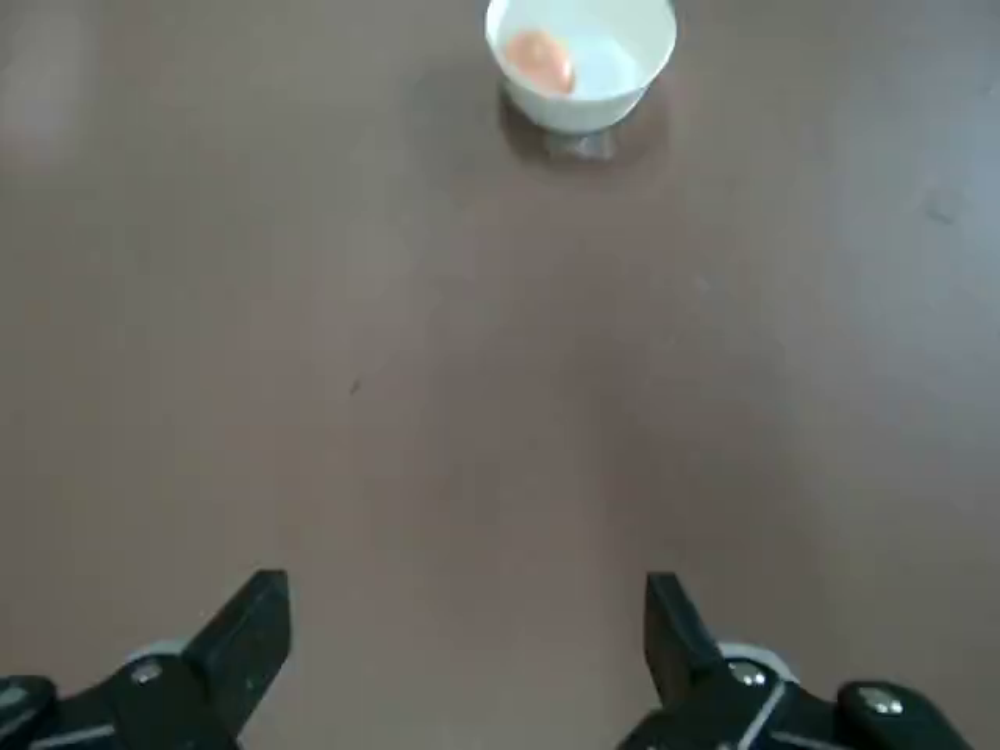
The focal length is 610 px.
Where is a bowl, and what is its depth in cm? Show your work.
Position in the image: (582, 63)
Opposite edges: (502, 74), (658, 74)
Span in the image = 658 - 502 = 156 px
True span: about 10.0 cm
Distance from the camera = focal length * true span / span in the image = 610 * 10.0 / 156 = 39.1 cm
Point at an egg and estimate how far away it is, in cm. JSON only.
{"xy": [542, 60], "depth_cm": 38.5}
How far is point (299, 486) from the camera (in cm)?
34.3
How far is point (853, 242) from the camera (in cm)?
39.0
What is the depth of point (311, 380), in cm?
35.8
